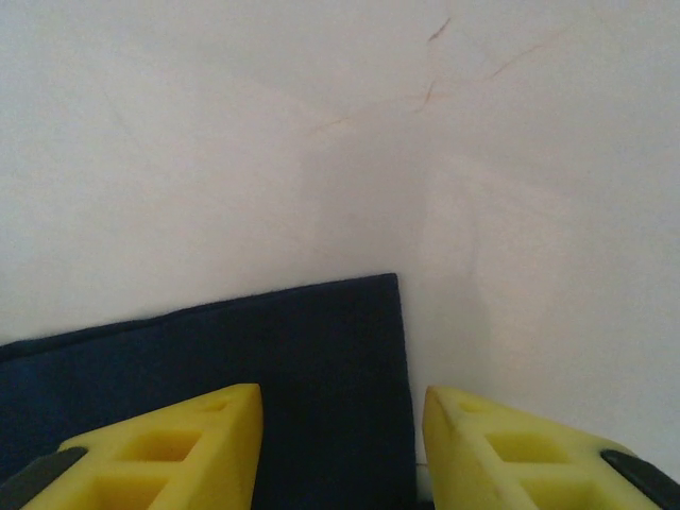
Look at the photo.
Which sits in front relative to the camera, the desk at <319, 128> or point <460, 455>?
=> point <460, 455>
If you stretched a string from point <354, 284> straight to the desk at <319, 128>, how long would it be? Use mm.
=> 35 millimetres
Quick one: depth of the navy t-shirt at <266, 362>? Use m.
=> 0.098 metres
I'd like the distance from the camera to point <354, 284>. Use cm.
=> 9.4 centimetres
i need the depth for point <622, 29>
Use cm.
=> 8.4 centimetres
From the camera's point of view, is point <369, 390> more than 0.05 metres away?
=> yes
